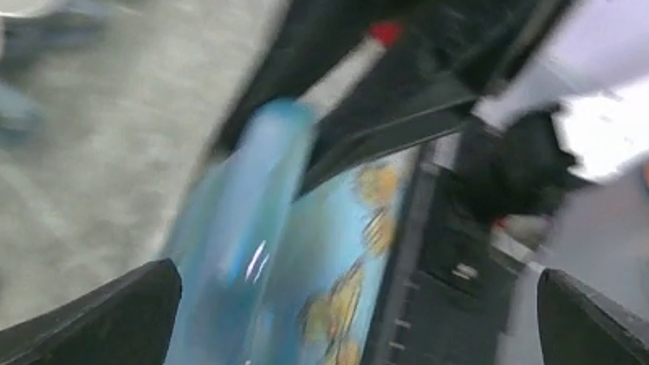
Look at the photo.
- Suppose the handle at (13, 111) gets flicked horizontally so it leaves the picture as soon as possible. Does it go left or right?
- Left
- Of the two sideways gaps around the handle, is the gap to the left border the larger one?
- No
